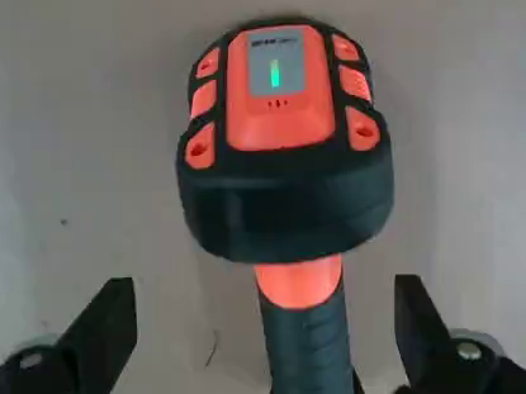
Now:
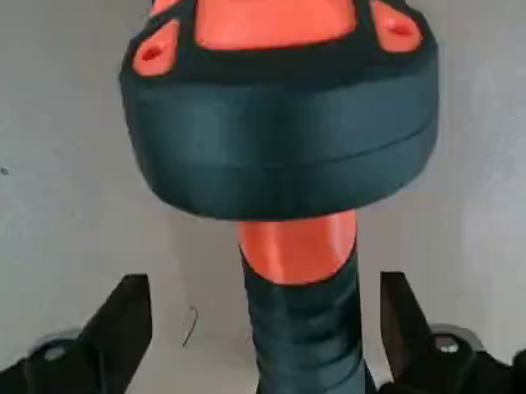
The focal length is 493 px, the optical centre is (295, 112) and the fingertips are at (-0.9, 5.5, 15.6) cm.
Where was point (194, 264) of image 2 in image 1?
[215, 296]
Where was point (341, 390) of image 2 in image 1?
[336, 390]
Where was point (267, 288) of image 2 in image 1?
[278, 312]
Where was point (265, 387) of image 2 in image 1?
[277, 390]
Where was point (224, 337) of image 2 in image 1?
[240, 358]
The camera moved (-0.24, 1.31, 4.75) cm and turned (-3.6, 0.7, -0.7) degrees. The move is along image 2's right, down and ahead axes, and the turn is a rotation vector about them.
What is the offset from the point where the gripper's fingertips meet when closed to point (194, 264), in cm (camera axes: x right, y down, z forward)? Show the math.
Match in image 1: (215, 296)
Lens distortion: small
With the camera's turn undone = (215, 296) rotated by (3.6, -0.7, 0.7) degrees = (209, 261)
Parallax in x = 209 - 194 = 15 px
Pixels from centre = 209 - 295 = -86 px
Depth = (focal length * move right - pixels from centre * move ahead) / parallax = (493 * (-0.24) - (-86) * 4.75) / 15 = (-118.32 - (-408.5)) / 15 = 290.18 / 15 = 19.3 cm
Right of the camera = (x - centre x) * depth / focal length = (194 - 295) * 19.3 / 493 = -4.0 cm
Down from the camera = (y - centre y) * depth / focal length = (264 - 112) * 19.3 / 493 = 6.0 cm
From the fingertips = (right, down, depth) - fingertips = (-4.0, 6.0, 19.3) - (-0.9, 5.5, 15.6) = (-3.1, 0.5, 3.7) cm
Between the fingers? no
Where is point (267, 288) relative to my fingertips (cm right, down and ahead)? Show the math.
Match in image 1: (278, 312)
Lens distortion: small
With the camera's turn undone = (278, 312) rotated by (3.6, -0.7, 0.7) degrees = (270, 277)
Parallax in y = 277 - 288 = -11 px
Pixels from centre = 277 - 112 = 165 px
Depth = (focal length * move down - pixels from centre * move ahead) / parallax = (493 * 1.31 - 165 * 4.75) / (-11) = (645.83 - 783.75) / (-11) = -137.92 / (-11) = 12.5 cm
Right of the camera = (x - centre x) * depth / focal length = (267 - 295) * 12.5 / 493 = -0.7 cm
Down from the camera = (y - centre y) * depth / focal length = (288 - 112) * 12.5 / 493 = 4.5 cm
From the fingertips = (right, down, depth) - fingertips = (-0.7, 4.5, 12.5) - (-0.9, 5.5, 15.6) = (0.2, -1.0, -3.1) cm
Between the fingers? maybe
